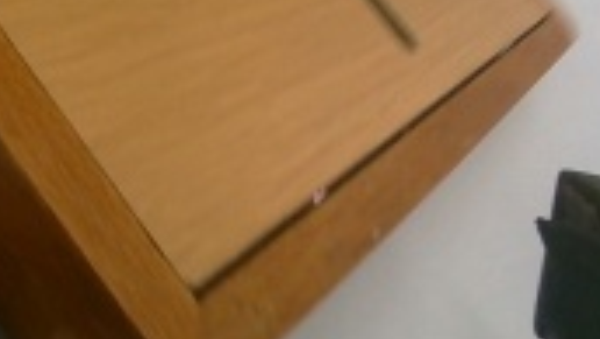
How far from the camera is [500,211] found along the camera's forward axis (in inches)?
7.48

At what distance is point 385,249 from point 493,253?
3.2 cm

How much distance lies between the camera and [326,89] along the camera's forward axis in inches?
4.50

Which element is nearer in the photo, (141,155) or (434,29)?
(141,155)

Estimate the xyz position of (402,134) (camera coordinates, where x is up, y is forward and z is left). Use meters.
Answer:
(0.006, 0.124, -0.016)

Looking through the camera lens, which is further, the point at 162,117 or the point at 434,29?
the point at 434,29

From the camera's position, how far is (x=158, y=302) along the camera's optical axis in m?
0.07

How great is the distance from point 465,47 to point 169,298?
0.326 ft

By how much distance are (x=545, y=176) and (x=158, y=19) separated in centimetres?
13.9

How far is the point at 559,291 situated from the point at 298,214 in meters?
0.03

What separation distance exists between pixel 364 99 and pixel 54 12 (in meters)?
0.05

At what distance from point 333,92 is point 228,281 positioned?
0.142 ft

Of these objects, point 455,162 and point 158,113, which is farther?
point 455,162

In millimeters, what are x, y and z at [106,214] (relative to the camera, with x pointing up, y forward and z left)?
(-5, 74, 19)

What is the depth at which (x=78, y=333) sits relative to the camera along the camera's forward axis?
2.86 inches

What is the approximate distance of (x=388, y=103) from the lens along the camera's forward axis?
0.12 metres

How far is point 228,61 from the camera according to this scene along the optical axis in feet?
0.33

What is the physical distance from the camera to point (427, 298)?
163mm

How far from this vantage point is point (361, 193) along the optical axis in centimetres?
10.6

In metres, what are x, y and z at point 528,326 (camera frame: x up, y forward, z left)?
(-0.035, 0.177, -0.049)

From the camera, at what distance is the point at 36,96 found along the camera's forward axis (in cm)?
7.5
